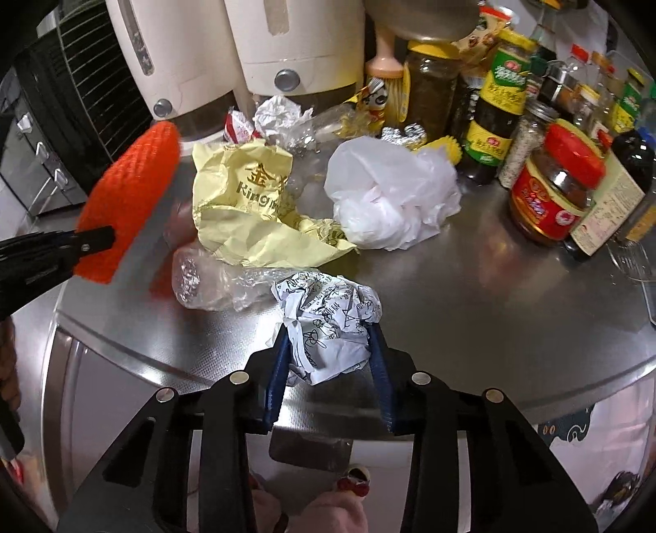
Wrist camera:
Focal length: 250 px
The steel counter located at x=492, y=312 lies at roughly 17.2cm from the camera.
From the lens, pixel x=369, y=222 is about 16.7cm away.
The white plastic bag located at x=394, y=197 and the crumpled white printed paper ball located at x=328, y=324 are 10.2cm apart.
